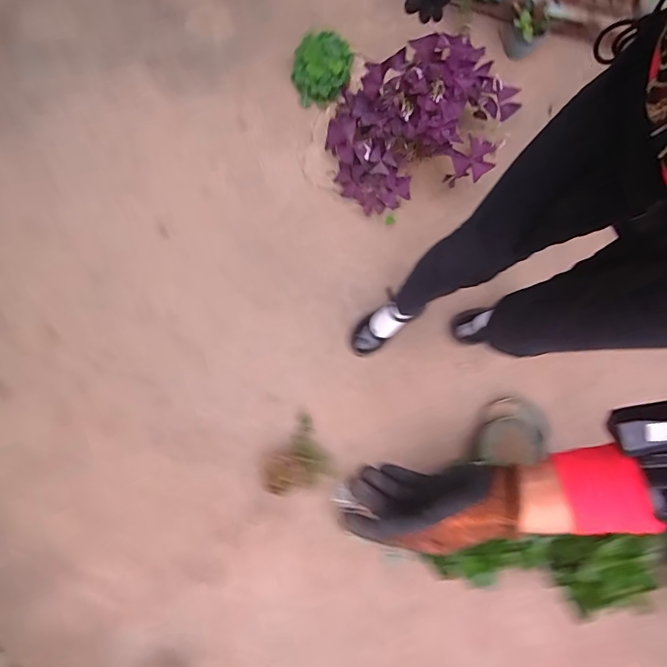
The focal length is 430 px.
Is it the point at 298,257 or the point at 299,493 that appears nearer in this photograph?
the point at 299,493

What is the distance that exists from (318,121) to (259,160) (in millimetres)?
216

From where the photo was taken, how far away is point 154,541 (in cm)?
112.6

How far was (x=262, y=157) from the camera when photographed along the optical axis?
129.9 centimetres

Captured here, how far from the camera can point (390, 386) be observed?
1.243 metres

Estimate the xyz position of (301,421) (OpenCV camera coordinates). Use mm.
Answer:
(-89, 247, 1194)

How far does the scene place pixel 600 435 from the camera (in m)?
1.139

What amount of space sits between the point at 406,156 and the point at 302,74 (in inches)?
15.07

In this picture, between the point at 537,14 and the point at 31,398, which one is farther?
the point at 537,14

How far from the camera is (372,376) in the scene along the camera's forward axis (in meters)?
1.243

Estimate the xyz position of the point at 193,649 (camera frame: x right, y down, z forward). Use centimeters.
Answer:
(-36.7, 83.1, 112.4)

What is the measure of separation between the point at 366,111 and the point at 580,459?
1.058 metres

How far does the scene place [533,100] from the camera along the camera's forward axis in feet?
4.326

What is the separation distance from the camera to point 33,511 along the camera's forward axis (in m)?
1.090

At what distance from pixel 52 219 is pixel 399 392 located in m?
1.083

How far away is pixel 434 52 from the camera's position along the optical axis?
3.595 ft

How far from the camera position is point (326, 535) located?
3.798 ft

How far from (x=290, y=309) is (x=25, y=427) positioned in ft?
2.464

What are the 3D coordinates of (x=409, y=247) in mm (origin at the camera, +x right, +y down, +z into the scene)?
(225, -254, 1259)

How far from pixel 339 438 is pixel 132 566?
0.632 metres
